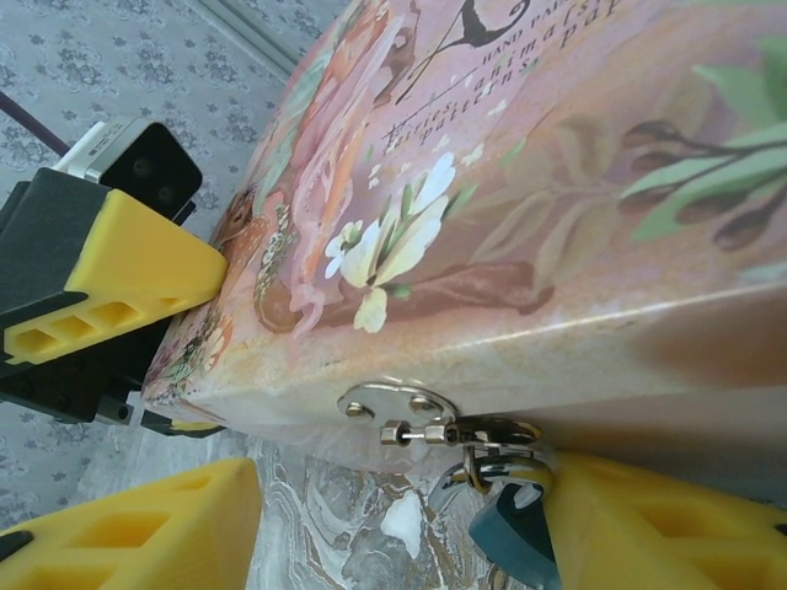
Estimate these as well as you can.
Question: how far should the hand go to the side and up or down to be in front of the pink box at (x=517, y=184)
A rough figure will do.
Answer: right: 14 mm, then up: 59 mm

